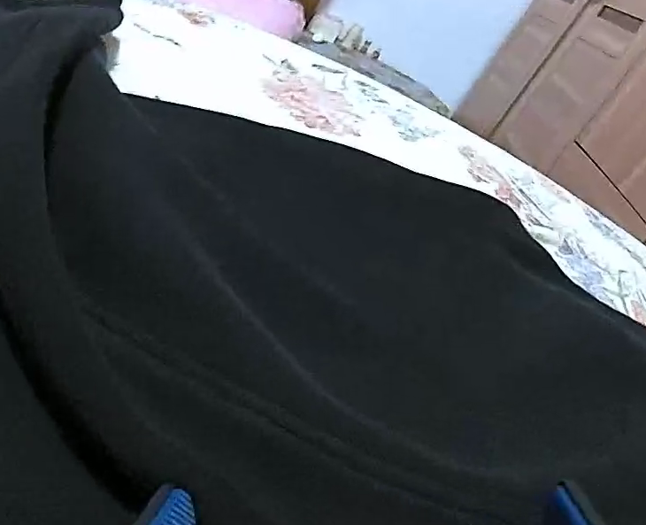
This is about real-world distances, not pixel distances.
range pixel column 198, row 202 to pixel column 19, row 176 ... 7 cm
distance from pixel column 476, row 238 to pixel column 346, row 148 ... 9 cm
pixel column 618, row 151 camera distance ... 96 cm
pixel column 371, row 86 ↔ pixel column 618, row 151 distance ... 68 cm
closer one (pixel column 476, row 238, pixel column 198, row 202) ... pixel column 198, row 202
distance from camera to pixel column 371, row 86 ... 53 cm
pixel column 346, row 148 depth (from camera) ... 30 cm
